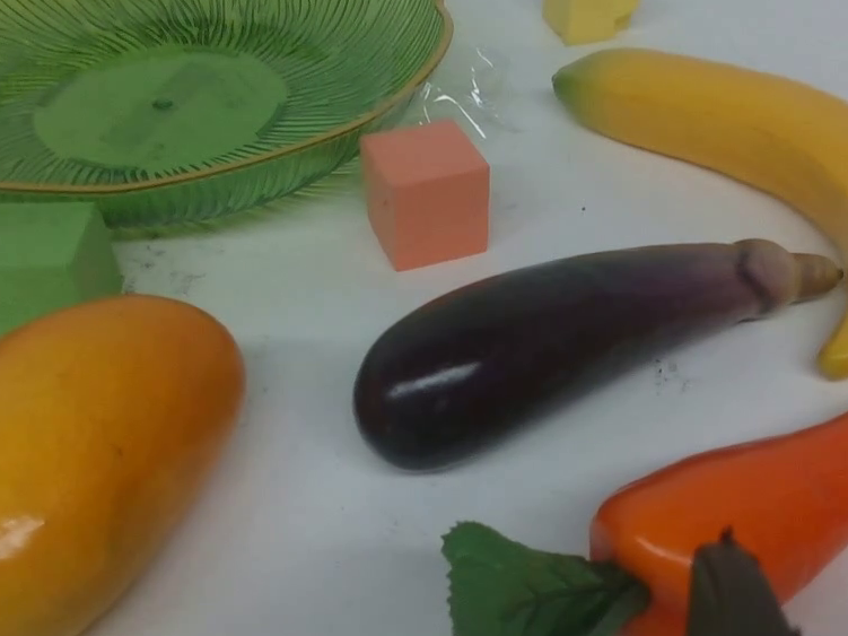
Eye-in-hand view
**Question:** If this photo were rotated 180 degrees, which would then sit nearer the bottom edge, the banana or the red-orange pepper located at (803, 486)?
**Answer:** The banana

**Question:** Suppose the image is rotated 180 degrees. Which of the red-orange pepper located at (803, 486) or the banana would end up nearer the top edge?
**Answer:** The red-orange pepper

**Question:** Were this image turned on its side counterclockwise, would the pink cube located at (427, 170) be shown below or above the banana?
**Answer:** Below

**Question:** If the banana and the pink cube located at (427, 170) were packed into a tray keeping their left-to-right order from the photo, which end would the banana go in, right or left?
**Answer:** Right

